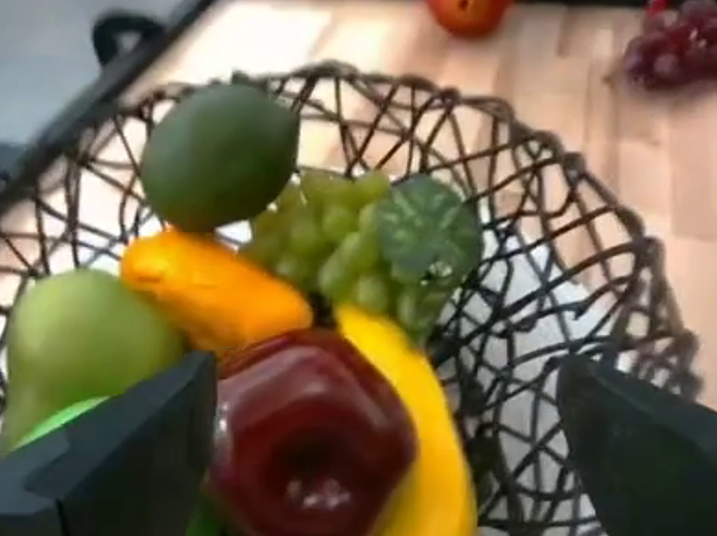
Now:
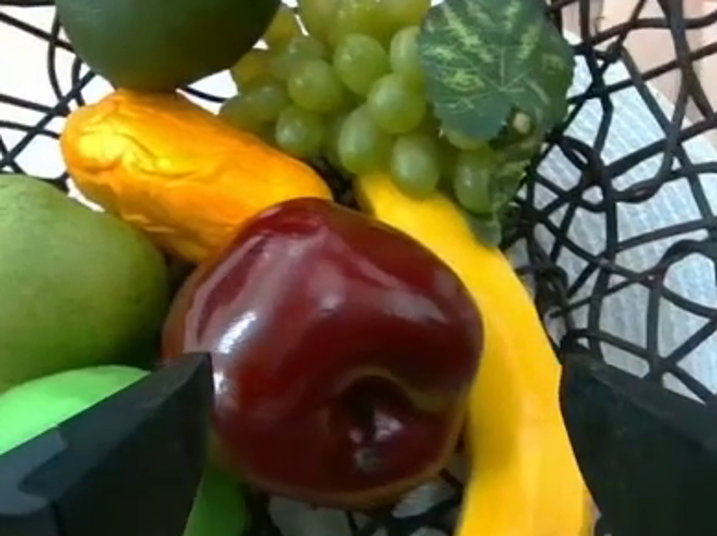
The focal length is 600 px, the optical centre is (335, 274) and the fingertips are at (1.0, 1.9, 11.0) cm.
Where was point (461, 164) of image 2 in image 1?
[402, 295]
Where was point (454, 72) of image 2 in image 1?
[398, 231]
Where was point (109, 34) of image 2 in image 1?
[173, 192]
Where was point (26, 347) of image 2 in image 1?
[78, 388]
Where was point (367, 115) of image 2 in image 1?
[340, 257]
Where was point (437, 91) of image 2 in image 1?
[386, 242]
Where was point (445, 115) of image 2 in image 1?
[391, 258]
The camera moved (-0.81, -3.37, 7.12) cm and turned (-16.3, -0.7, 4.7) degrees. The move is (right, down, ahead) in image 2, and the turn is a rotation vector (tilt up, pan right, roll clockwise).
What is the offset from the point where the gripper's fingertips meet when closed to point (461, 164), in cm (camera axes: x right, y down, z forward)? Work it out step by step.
In image 1: (402, 295)
Lens distortion: small
Corrected for the turn = (402, 295) rotated by (16.3, 0.7, -4.7) degrees = (406, 115)
Shift in x = 406 - 461 = -55 px
Pixels from centre = 406 - 335 = 71 px
Depth = (focal length * move right - pixels from centre * move ahead) / shift = (600 * (-0.81) - 71 * 7.12) / (-55) = (-486 - 505.52) / (-55) = -991.52 / (-55) = 18.0 cm
Right of the camera = (x - centre x) * depth / focal length = (461 - 335) * 18.0 / 600 = 3.8 cm
Down from the camera = (y - centre y) * depth / focal length = (164 - 274) * 18.0 / 600 = -3.3 cm
From the fingertips = (right, down, depth) - fingertips = (3.8, -3.3, 18.0) - (1.0, 1.9, 11.0) = (2.8, -5.2, 7.0) cm
If I closed now, would that point be between the fingertips? no
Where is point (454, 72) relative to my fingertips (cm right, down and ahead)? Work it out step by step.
In image 1: (398, 231)
Lens distortion: small
Corrected for the turn = (398, 231) rotated by (16.3, 0.7, -4.7) degrees = (398, 45)
Shift in x = 398 - 454 = -56 px
Pixels from centre = 398 - 335 = 63 px
Depth = (focal length * move right - pixels from centre * move ahead) / shift = (600 * (-0.81) - 63 * 7.12) / (-56) = (-486 - 448.56) / (-56) = -934.56 / (-56) = 16.7 cm
Right of the camera = (x - centre x) * depth / focal length = (454 - 335) * 16.7 / 600 = 3.3 cm
Down from the camera = (y - centre y) * depth / focal length = (72 - 274) * 16.7 / 600 = -5.6 cm
From the fingertips = (right, down, depth) - fingertips = (3.3, -5.6, 16.7) - (1.0, 1.9, 11.0) = (2.3, -7.5, 5.7) cm
If I closed now, would that point be between the fingertips? no
